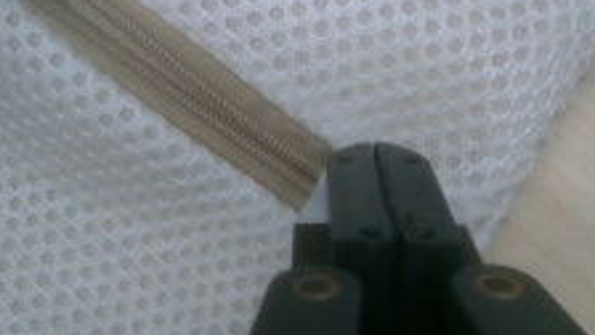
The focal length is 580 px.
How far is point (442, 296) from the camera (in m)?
0.07
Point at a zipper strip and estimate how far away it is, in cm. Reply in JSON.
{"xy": [128, 41], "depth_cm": 10.6}
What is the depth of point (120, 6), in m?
0.10
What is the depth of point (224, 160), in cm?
10.1
